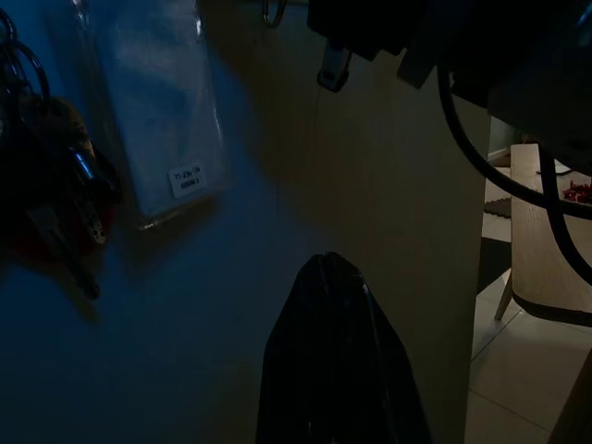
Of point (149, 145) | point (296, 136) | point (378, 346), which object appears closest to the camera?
point (378, 346)

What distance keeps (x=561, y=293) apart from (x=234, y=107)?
1.364 feet

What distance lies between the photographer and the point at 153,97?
15.2cm

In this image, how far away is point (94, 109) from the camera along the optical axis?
14.2 centimetres

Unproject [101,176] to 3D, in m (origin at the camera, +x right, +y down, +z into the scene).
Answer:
(-0.069, -0.017, 0.132)

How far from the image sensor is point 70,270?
0.133 metres

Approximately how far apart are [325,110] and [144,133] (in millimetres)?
116

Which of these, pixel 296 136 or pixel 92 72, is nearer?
pixel 92 72

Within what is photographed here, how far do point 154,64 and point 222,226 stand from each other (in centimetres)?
8.3

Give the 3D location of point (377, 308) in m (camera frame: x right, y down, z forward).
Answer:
(0.019, 0.020, 0.086)

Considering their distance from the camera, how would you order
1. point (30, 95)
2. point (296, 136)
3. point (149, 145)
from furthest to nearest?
point (296, 136) > point (149, 145) > point (30, 95)

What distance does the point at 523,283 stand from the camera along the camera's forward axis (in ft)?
1.403

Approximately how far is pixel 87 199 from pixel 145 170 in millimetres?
30

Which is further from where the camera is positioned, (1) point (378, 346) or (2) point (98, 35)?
(2) point (98, 35)

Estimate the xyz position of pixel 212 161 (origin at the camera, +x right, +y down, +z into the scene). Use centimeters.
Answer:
(-4.0, -3.0, 18.0)

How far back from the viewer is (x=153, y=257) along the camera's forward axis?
0.558 feet

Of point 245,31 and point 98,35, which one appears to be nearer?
point 98,35

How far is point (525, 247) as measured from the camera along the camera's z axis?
1.609 feet

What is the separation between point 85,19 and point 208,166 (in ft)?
0.241

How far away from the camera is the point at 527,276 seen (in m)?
0.435

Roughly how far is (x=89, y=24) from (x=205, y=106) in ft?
0.177

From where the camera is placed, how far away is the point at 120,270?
0.526 feet

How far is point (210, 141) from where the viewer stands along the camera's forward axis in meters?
0.176
